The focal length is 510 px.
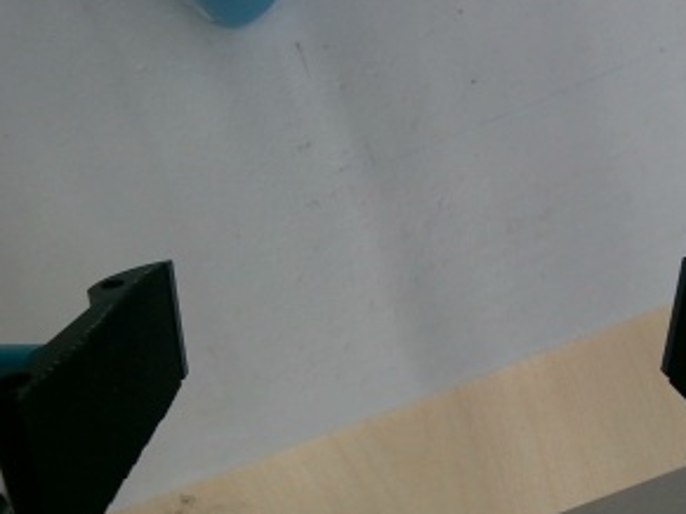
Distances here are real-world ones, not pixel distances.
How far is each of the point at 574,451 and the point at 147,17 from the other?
316 millimetres

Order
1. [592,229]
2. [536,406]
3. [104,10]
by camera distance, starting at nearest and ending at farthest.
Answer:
1. [104,10]
2. [592,229]
3. [536,406]

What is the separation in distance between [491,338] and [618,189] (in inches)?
3.84

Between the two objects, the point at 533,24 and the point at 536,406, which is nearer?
the point at 533,24

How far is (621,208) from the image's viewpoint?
9.77 inches

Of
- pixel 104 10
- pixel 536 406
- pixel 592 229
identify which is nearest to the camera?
pixel 104 10

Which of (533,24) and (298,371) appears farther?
(298,371)

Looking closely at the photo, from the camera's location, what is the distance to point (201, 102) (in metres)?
0.238

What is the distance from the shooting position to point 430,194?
0.247 m

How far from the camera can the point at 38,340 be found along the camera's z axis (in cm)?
26.3

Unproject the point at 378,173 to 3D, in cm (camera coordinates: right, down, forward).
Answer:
(1.7, -4.0, 24.5)

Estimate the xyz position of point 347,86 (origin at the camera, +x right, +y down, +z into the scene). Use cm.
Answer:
(0.2, -7.9, 23.6)

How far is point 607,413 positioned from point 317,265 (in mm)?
186

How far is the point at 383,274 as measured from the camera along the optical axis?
0.256 metres

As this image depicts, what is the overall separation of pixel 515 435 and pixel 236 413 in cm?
15.5

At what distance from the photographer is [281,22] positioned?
0.230 metres

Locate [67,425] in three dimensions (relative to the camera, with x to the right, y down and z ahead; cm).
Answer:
(-3.5, 2.1, 6.7)

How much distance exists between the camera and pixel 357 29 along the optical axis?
230 mm

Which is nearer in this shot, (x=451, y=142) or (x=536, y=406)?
(x=451, y=142)

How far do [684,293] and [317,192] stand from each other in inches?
6.97

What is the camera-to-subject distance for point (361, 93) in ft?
0.776

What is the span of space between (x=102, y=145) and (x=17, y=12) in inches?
2.57

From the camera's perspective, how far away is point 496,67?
234 millimetres
